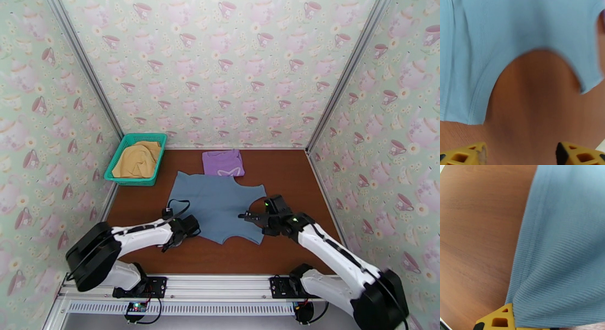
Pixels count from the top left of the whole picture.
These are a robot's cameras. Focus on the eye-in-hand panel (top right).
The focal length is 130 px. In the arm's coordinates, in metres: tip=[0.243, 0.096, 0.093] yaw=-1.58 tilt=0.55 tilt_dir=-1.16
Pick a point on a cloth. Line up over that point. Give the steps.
Cloth: at (513, 21)
Where the gripper would land: (497, 106)
Gap right in the image ≈ 0.024 m
Gap up in the image ≈ 0.105 m
Image right, in the arm's axes = (cos(yaw), sin(yaw)) = (cos(-1.58), sin(-1.58)) = (-0.009, -1.000)
Image up, in the arm's axes = (-sin(yaw), cos(yaw)) = (1.000, -0.009)
Move = gap right · image right + gap up · image up = 0.024 · (-0.009, -1.000) + 0.105 · (1.000, -0.009) = (0.105, -0.025) m
Goal = tip + move = (0.243, 0.096) + (0.105, -0.025) = (0.348, 0.071) m
Length of the move = √(0.105² + (-0.025)²) = 0.108 m
Lined up before moving (within 0.02 m)? 0.108 ≥ 0.02, so no
